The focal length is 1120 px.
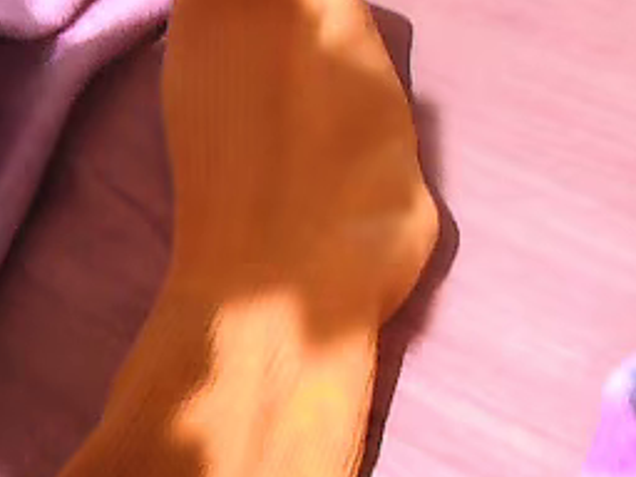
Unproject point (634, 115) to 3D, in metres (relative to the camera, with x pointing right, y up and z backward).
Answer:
(0.088, 0.035, -0.310)

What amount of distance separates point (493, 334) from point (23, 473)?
0.129m

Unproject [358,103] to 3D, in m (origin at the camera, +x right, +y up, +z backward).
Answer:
(0.011, 0.037, -0.316)

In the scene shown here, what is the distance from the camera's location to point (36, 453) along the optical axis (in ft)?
1.033

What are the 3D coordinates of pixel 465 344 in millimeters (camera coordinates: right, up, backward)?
(38, -27, -291)

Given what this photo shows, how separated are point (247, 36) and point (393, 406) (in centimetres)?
11.2

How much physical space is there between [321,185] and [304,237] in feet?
0.053

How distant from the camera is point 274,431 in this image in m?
0.291

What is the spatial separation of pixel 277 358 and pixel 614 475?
3.88 inches

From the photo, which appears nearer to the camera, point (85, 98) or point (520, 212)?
point (520, 212)

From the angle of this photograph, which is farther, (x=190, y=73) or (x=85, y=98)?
(x=85, y=98)

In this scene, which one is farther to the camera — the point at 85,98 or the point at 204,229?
the point at 85,98

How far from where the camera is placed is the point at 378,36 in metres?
0.321

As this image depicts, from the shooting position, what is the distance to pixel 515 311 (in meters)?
0.291

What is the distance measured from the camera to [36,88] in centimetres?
36.6

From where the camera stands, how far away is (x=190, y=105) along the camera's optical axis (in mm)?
321

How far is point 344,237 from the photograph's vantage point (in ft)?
0.986

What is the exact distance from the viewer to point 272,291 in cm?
30.2

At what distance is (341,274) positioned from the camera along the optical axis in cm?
29.6

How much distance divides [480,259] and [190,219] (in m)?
0.080

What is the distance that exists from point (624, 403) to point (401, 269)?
2.83 inches
